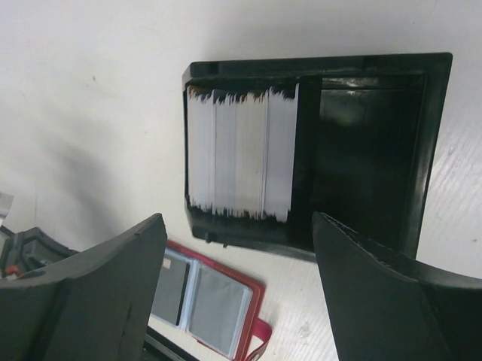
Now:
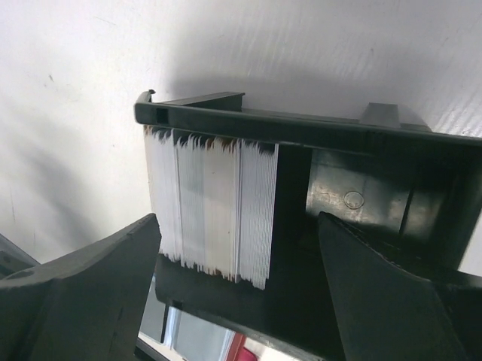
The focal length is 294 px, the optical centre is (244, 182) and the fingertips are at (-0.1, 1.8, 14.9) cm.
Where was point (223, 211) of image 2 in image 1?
[252, 155]
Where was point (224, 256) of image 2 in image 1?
[251, 197]
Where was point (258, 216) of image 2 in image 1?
[282, 152]
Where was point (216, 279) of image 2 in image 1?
[244, 220]
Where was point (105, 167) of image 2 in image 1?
[135, 154]
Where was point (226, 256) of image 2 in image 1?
[253, 196]
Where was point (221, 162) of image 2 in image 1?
[252, 112]
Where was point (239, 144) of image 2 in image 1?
[267, 94]
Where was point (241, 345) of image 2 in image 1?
[255, 315]
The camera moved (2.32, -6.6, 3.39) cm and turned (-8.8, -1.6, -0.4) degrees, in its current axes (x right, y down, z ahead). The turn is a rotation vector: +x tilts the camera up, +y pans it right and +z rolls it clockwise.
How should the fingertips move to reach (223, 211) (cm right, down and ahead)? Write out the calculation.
Match in image 1: (252, 155)
Lens distortion: small
Without the rotation = (252, 155) rotated by (8.8, 1.6, 0.4) degrees = (261, 108)
Disparity in y = 108 - 211 = -103 px
Pixels from centre = 108 - 182 = -74 px
Depth = (focal length * move down - pixels from centre * move ahead) / disparity = (294 * (-6.6) - (-74) * 3.39) / (-103) = (-1940.4 - (-250.86)) / (-103) = -1689.54 / (-103) = 16.4 cm
Right of the camera = (x - centre x) * depth / focal length = (223 - 244) * 16.4 / 294 = -1.2 cm
Down from the camera = (y - centre y) * depth / focal length = (211 - 182) * 16.4 / 294 = 1.6 cm
From the fingertips = (right, down, depth) - fingertips = (-1.2, 1.6, 16.4) - (-0.1, 1.8, 14.9) = (-1.1, -0.2, 1.5) cm
Between the fingers? maybe
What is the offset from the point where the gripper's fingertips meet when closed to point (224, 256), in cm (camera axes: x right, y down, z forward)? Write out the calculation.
Match in image 1: (251, 197)
Lens distortion: small
Without the rotation = (251, 197) rotated by (8.8, 1.6, 0.4) degrees = (259, 152)
Disparity in y = 152 - 256 = -104 px
Pixels from centre = 152 - 182 = -30 px
Depth = (focal length * move down - pixels from centre * move ahead) / disparity = (294 * (-6.6) - (-30) * 3.39) / (-104) = (-1940.4 - (-101.7)) / (-104) = -1838.7 / (-104) = 17.7 cm
Right of the camera = (x - centre x) * depth / focal length = (224 - 244) * 17.7 / 294 = -1.2 cm
Down from the camera = (y - centre y) * depth / focal length = (256 - 182) * 17.7 / 294 = 4.5 cm
From the fingertips = (right, down, depth) - fingertips = (-1.2, 4.5, 17.7) - (-0.1, 1.8, 14.9) = (-1.1, 2.7, 2.8) cm
Between the fingers? no
